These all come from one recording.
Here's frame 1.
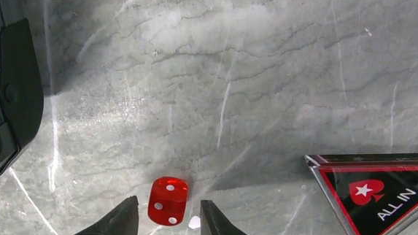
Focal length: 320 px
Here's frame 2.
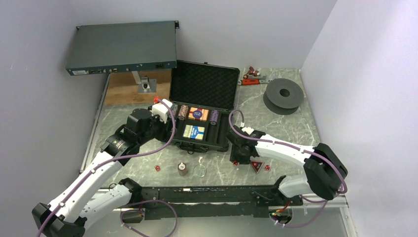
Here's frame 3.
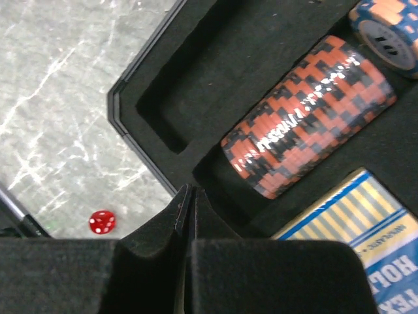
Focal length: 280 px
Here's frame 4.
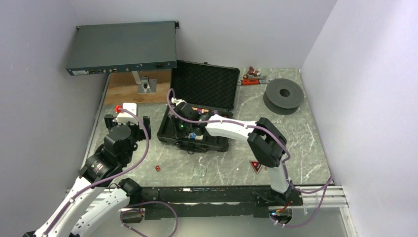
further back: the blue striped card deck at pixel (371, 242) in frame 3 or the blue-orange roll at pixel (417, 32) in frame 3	The blue striped card deck.
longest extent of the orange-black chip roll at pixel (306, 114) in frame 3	3 inches.
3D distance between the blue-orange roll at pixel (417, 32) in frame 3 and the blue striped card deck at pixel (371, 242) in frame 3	3 inches.
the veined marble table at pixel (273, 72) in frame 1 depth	5 inches.
